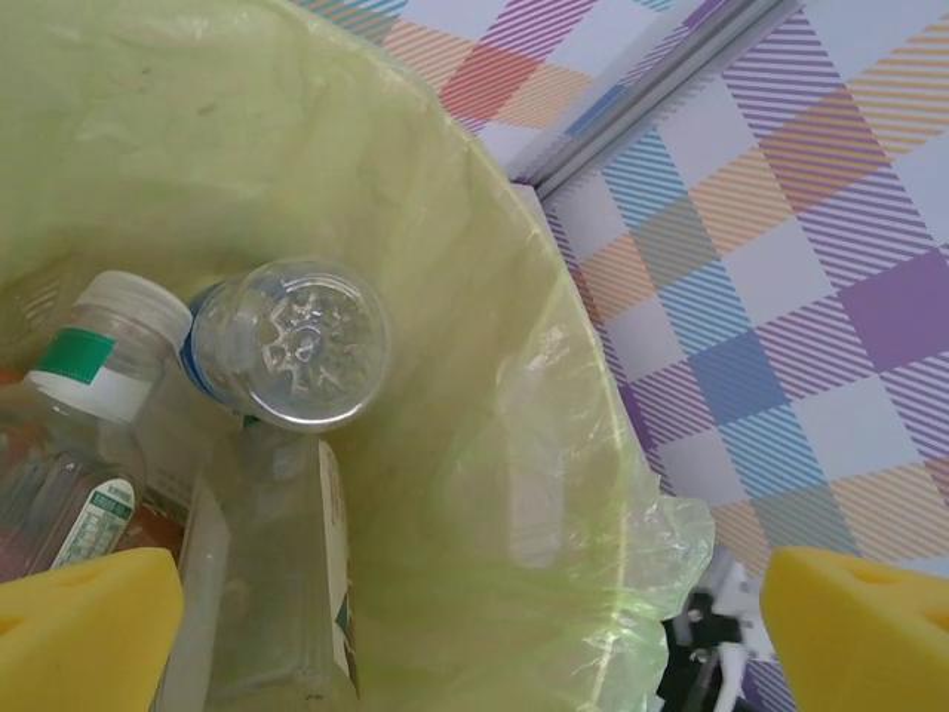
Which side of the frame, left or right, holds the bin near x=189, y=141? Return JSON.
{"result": "left"}

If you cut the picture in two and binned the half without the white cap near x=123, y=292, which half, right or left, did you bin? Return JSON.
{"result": "right"}

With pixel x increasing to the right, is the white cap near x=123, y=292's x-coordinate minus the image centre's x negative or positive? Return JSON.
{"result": "negative"}

